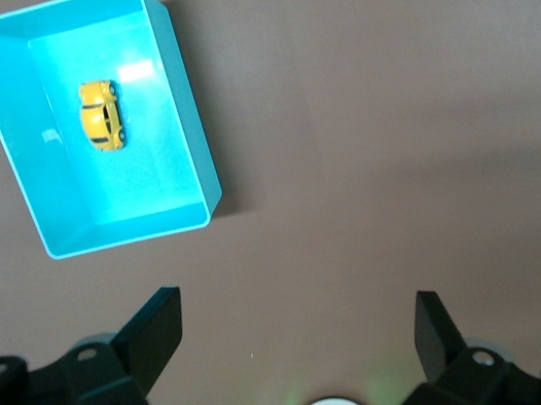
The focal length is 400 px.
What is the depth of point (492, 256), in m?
0.64
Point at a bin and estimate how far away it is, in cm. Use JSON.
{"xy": [189, 116], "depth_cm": 55.9}
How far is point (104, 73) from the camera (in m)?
0.59
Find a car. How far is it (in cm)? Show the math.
Position in the image: (100, 114)
Edges: (93, 81), (107, 150)
Size in the image = sqrt((107 - 93)^2 + (150 - 81)^2) = 70 px
Physical size ≈ 10.3 cm
Distance = focal length * physical size / size in the image = 400 * 10.3 / 70 = 58.9 cm
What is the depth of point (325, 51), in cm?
58.3
